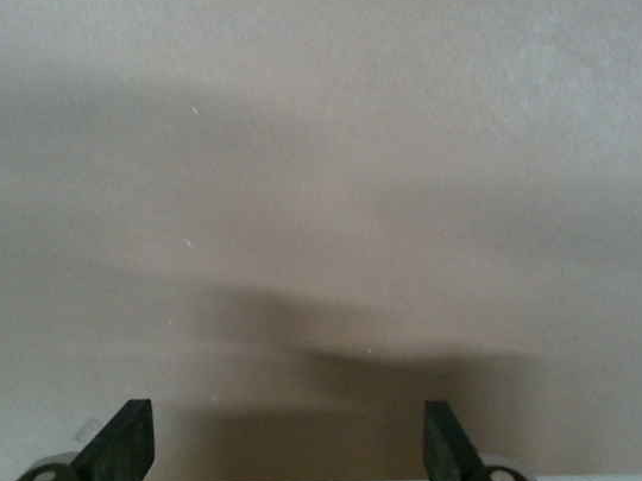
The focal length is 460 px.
Compare the spot at (350, 323) with the spot at (282, 61): which one is closer to the camera? Tell me briefly.
Answer:
It's the spot at (282, 61).
Please tell me the depth of the spot at (309, 206) as seen from the camera. Tell me briefly.
Answer:
195 mm, roughly.
Now find how far the spot at (350, 323) is from the spot at (26, 251). Tell me briefly.
Answer:
Straight line: 152 mm.
what depth is the spot at (389, 467) at
Tell me briefly.
Answer:
Looks like 234 mm.
What is the distance between the camera and the spot at (466, 255)? Tell me briefly.
Answer:
About 197 mm.
